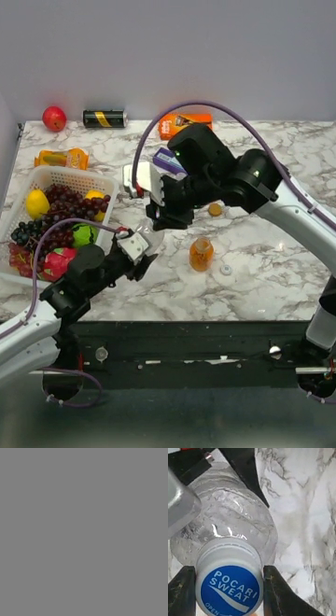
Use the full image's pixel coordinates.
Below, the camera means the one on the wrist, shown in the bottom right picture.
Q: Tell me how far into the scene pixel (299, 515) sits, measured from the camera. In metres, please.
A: Pixel (299, 515) sits about 0.467m away.
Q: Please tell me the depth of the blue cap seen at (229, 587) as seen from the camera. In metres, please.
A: About 0.135m from the camera.
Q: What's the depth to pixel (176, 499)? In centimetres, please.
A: 14.9cm, roughly.
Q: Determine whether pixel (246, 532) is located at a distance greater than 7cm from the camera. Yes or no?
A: yes
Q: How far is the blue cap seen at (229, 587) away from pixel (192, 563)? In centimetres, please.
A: Looks like 5.2cm.
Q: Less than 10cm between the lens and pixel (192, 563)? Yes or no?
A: no
